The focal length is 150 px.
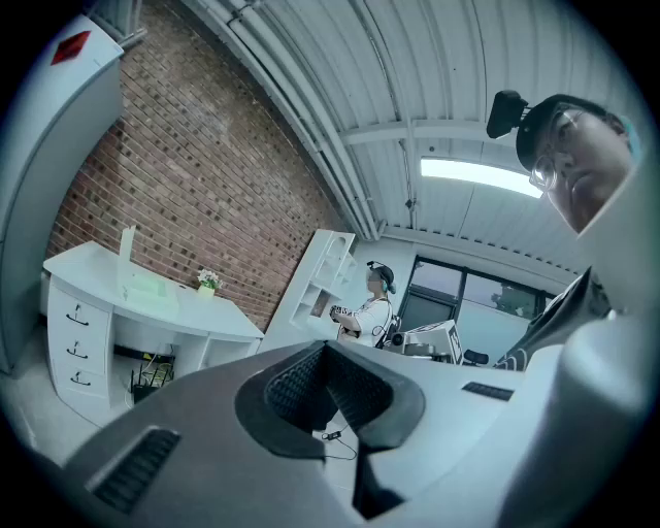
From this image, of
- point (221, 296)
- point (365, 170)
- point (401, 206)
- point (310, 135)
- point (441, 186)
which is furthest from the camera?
point (401, 206)

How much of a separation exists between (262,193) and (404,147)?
1632 millimetres

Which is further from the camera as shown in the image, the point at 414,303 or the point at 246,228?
the point at 414,303

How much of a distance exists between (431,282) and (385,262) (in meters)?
0.915

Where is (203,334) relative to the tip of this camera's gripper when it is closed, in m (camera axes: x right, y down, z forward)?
(-0.659, 0.324, 0.538)

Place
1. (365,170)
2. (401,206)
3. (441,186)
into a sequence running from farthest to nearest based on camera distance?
(401,206), (365,170), (441,186)

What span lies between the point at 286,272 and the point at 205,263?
89.4 centimetres

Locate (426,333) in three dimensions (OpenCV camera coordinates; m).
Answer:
(0.129, 0.092, 0.173)

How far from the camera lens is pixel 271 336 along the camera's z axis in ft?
5.256

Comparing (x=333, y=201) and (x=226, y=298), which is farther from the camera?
(x=333, y=201)

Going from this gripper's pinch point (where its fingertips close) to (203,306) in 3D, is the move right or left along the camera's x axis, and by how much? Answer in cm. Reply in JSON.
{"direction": "left", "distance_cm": 81.8}

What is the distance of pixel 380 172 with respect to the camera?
1902 millimetres

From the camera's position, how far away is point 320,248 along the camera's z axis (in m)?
1.810

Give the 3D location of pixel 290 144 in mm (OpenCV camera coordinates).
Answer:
(-397, -1266, 1405)

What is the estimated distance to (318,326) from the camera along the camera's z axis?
209.2 centimetres

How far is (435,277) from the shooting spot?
2439 millimetres

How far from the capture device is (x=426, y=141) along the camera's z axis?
1192 millimetres

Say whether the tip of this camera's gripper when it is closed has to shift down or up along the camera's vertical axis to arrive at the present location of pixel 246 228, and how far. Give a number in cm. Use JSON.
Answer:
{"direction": "up", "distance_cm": 36.9}

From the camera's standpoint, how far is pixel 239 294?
138.0cm

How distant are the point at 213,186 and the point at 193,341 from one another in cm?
112.1

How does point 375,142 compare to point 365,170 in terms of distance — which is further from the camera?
point 365,170

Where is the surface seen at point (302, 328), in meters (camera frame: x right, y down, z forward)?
(-0.265, 0.699, 1.575)

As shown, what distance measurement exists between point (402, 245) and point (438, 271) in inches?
32.11

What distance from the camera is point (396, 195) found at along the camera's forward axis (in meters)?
2.147

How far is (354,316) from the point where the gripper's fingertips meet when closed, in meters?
1.122

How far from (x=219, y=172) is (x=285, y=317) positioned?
1.513 metres

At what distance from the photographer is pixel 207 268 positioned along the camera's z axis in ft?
3.589
